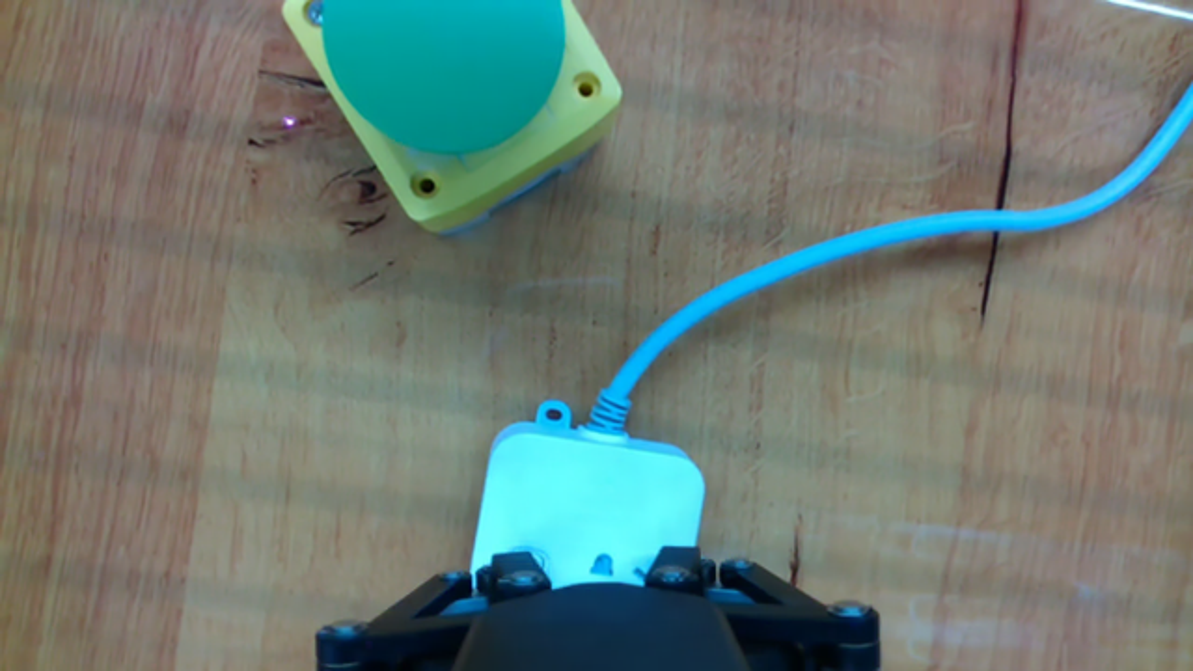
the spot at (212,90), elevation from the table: 0.0 inches.
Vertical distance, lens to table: 12.0 inches.
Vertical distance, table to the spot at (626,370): 0.6 inches.
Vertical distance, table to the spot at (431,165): 2.6 inches.
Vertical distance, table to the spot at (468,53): 3.5 inches.
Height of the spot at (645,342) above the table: 0.6 inches.
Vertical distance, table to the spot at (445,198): 2.6 inches.
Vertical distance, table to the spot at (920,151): 0.0 inches.
